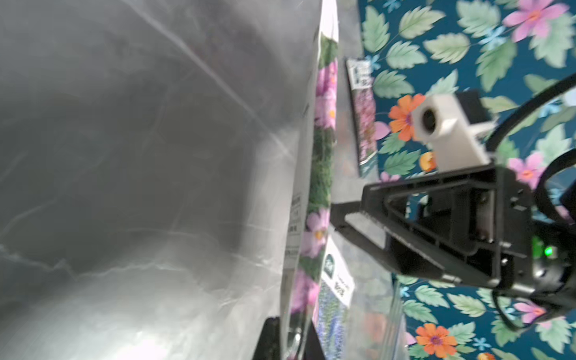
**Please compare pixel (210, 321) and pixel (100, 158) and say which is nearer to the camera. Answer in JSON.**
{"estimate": "pixel (100, 158)"}

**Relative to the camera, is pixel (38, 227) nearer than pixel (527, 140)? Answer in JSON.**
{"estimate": true}

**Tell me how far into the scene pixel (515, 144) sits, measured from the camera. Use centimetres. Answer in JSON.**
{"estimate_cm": 46.4}

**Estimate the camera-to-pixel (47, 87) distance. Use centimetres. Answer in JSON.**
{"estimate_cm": 9.9}

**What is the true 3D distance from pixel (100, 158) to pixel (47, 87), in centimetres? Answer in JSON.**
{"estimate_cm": 2.9}

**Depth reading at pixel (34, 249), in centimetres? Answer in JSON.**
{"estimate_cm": 9.4}

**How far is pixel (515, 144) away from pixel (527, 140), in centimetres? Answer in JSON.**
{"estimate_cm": 1.8}

